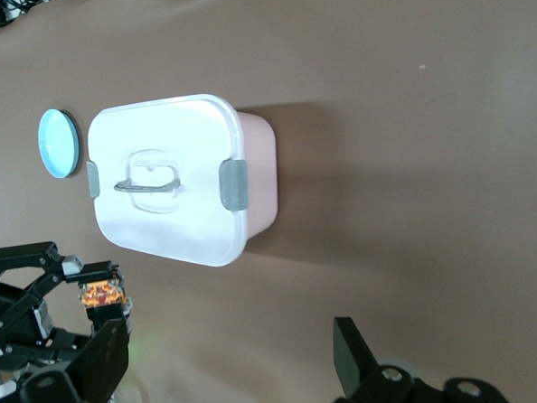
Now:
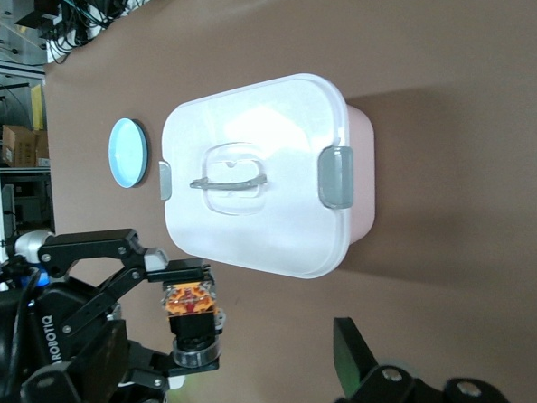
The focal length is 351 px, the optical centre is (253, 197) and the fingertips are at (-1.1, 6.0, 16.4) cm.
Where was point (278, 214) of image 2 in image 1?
[191, 213]
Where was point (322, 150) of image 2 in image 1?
[222, 162]
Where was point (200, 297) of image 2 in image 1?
[109, 292]
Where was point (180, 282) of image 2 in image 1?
[92, 281]
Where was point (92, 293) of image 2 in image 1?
[20, 294]
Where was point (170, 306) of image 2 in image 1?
[85, 300]
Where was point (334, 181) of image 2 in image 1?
[231, 188]
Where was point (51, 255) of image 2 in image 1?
out of view
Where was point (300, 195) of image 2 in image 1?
[207, 198]
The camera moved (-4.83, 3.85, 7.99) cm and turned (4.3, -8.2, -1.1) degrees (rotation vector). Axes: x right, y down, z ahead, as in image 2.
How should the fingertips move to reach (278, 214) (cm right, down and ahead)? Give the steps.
Same point in image 1: (191, 213)
Lens distortion: small
Corrected for the turn = (191, 213) rotated by (-4.3, 8.2, 1.1) degrees = (241, 238)
Shift in x = 241 − 278 = -37 px
Pixels from centre = 241 − 253 = -12 px
Depth = (focal length × move right − pixels from centre × move ahead) ÷ shift = (351 × (-4.83) − (-12) × 7.99) ÷ (-37) = (-1695.33 − (-95.88)) ÷ (-37) = -1599.45 ÷ (-37) = 43.2 cm
Right of the camera = (x − centre x) × depth ÷ focal length = (278 − 253) × 43.2 ÷ 351 = 3.1 cm
Down from the camera = (y − centre y) × depth ÷ focal length = (214 − 197) × 43.2 ÷ 351 = 2.1 cm
Offset = (right, down, depth) − fingertips = (3.1, 2.1, 43.2) − (-1.1, 6.0, 16.4) = (4.2, -3.9, 26.8) cm
Between the fingers? no
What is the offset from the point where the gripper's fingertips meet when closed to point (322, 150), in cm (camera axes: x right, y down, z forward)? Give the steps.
Same point in image 1: (222, 162)
Lens distortion: small
Corrected for the turn = (222, 162) rotated by (-4.3, 8.2, 1.1) degrees = (273, 188)
Shift in x = 273 − 322 = -49 px
Pixels from centre = 273 − 253 = 20 px
Depth = (focal length × move right − pixels from centre × move ahead) ÷ shift = (351 × (-4.83) − 20 × 7.99) ÷ (-49) = (-1695.33 − 159.8) ÷ (-49) = -1855.13 ÷ (-49) = 37.9 cm
Right of the camera = (x − centre x) × depth ÷ focal length = (322 − 253) × 37.9 ÷ 351 = 7.5 cm
Down from the camera = (y − centre y) × depth ÷ focal length = (150 − 197) × 37.9 ÷ 351 = -5.1 cm
Offset = (right, down, depth) − fingertips = (7.5, -5.1, 37.9) − (-1.1, 6.0, 16.4) = (8.6, -11.1, 21.5) cm
Between the fingers? no
